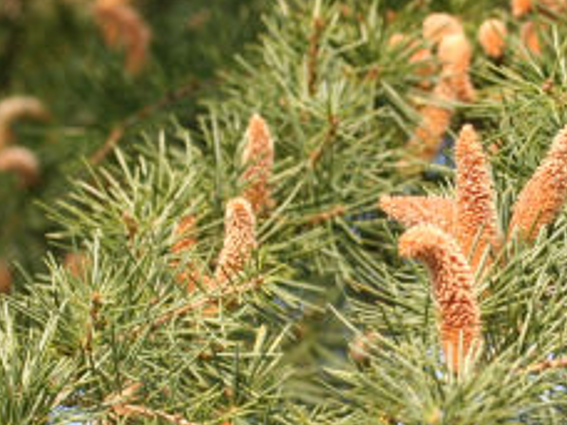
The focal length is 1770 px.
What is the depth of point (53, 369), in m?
0.537
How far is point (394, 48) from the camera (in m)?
0.671
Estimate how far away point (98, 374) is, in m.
0.537
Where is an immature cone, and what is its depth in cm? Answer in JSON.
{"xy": [448, 292], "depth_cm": 49.9}
